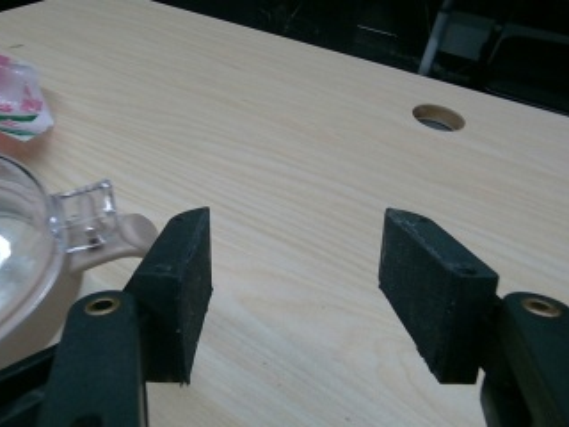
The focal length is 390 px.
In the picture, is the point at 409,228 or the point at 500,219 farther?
the point at 500,219

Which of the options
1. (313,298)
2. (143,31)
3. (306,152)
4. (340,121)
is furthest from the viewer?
(143,31)

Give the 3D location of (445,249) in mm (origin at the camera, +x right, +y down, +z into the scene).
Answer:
(32, 7, 80)

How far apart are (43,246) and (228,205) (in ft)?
0.513

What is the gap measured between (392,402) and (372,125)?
24.6 centimetres

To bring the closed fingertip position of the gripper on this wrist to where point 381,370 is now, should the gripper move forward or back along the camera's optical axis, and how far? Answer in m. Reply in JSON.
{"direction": "forward", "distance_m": 0.081}

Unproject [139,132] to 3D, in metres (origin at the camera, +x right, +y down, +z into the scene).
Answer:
(-0.122, -0.068, 0.317)

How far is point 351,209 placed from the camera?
275mm

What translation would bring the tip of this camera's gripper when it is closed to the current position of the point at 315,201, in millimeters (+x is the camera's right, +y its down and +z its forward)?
(19, -15, 165)

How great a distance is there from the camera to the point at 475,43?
142.5 cm

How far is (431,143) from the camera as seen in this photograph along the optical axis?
346 mm

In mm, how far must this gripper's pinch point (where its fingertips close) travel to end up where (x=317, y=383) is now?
105

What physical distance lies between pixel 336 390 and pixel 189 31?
0.462 metres

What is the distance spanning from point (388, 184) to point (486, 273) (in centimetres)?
23.5

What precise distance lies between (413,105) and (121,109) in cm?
28.1

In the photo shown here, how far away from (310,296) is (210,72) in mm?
288

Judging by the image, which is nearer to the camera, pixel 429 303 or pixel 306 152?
pixel 429 303

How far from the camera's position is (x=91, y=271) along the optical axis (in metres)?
0.216

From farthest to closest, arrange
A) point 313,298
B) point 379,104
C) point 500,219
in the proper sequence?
point 379,104 → point 500,219 → point 313,298

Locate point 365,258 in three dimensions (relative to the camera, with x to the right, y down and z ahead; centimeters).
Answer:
(5.0, 2.8, 24.4)

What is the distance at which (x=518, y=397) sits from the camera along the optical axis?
6.5 centimetres

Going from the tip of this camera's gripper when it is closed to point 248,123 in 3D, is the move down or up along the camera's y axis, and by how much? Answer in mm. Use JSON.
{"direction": "up", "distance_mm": 86}

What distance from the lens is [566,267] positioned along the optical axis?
10.08 inches

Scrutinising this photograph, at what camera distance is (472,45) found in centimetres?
143.7

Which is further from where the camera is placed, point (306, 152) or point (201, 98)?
point (201, 98)

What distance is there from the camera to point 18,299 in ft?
0.330

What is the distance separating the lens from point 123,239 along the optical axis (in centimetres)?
12.2
